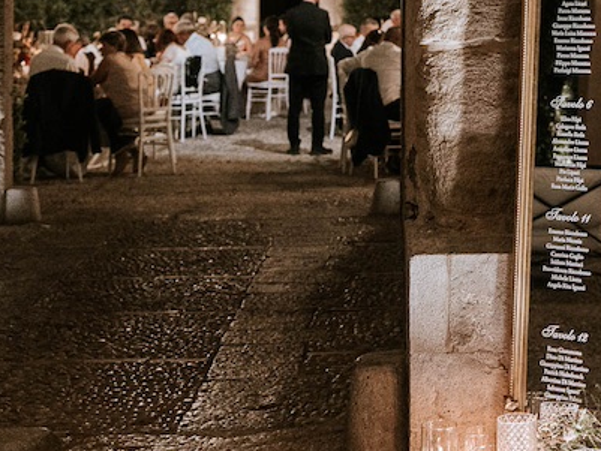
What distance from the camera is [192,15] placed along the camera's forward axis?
17508mm

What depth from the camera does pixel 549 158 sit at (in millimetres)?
2972

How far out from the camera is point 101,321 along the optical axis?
5163 mm

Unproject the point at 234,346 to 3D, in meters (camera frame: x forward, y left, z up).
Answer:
(4.80, 0.23, -0.43)

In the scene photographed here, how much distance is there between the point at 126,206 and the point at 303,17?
294 cm

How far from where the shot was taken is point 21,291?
18.8 ft

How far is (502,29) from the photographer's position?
10.5 feet

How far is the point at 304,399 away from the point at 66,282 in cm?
203

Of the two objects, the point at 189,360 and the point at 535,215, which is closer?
the point at 535,215

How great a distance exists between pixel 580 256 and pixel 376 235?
152 inches

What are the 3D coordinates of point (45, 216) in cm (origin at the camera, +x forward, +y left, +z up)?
(783, 147, 6)

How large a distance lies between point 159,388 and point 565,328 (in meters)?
1.72

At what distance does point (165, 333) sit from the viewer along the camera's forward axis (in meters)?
5.00

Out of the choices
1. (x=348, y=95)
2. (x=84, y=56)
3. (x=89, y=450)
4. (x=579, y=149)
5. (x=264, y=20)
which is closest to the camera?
(x=579, y=149)

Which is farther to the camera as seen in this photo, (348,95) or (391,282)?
(348,95)

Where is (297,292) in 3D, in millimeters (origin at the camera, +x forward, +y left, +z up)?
(5569, 11, -279)

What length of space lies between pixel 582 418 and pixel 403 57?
3.55 feet

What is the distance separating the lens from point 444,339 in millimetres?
3188

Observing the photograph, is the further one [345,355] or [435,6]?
[345,355]

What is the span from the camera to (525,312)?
9.90ft

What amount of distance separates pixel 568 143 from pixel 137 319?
2.63m

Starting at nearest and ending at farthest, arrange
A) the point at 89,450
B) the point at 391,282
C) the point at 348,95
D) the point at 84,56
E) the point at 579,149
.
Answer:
1. the point at 579,149
2. the point at 89,450
3. the point at 391,282
4. the point at 348,95
5. the point at 84,56

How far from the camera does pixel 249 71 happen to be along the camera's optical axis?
15.0m
